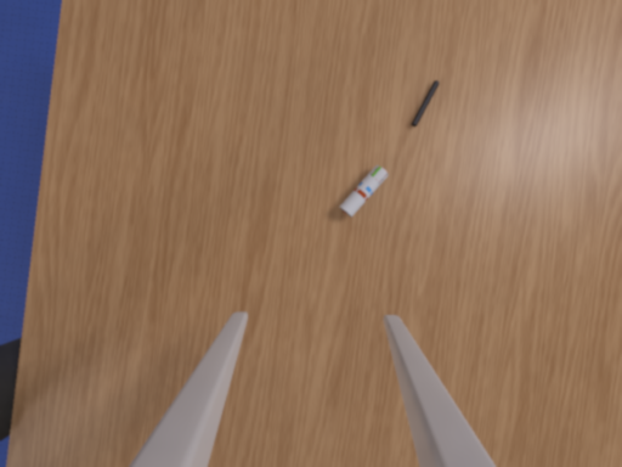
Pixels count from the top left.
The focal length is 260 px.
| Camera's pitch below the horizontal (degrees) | 89 |
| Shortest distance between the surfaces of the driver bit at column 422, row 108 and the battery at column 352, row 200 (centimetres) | 5.1 |
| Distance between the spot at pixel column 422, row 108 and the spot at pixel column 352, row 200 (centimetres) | 10.6 |
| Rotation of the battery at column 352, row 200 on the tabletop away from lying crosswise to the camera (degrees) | 49 |
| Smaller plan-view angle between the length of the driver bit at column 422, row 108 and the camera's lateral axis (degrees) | 62 |
